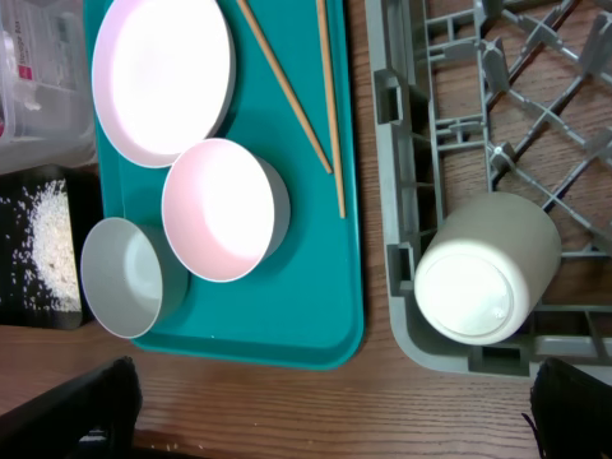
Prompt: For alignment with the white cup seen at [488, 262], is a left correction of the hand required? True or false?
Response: false

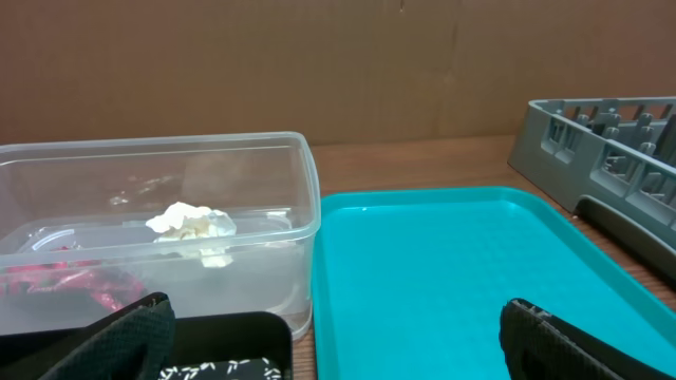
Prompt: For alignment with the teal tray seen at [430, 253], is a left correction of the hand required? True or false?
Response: false

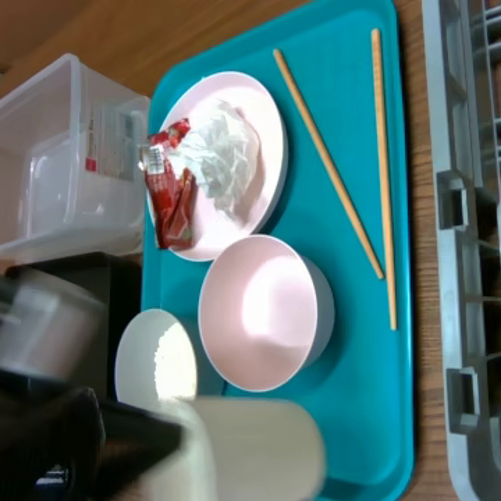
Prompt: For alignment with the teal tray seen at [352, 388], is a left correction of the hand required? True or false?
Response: false

